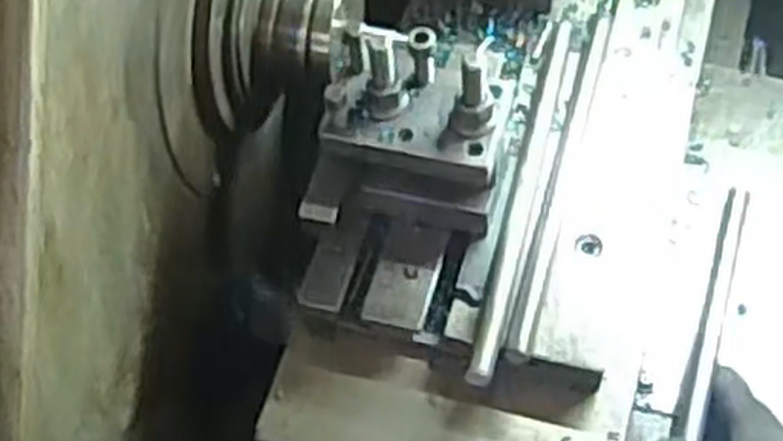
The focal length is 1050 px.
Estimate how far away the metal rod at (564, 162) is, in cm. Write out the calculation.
Opposite edges: (603, 13), (518, 355)
Physical size ~ 21.0 cm
Size in the image = sqrt((603 - 518)**2 + (355 - 13)**2) = 352 px
Distance from the camera = focal length * physical size / size in the image = 1050 * 21.0 / 352 = 62.6 cm
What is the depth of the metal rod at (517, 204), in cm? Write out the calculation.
Opposite edges: (566, 19), (474, 386)
Physical size ~ 22.3 cm
Size in the image = sqrt((566 - 474)**2 + (386 - 19)**2) = 378 px
Distance from the camera = focal length * physical size / size in the image = 1050 * 22.3 / 378 = 61.9 cm
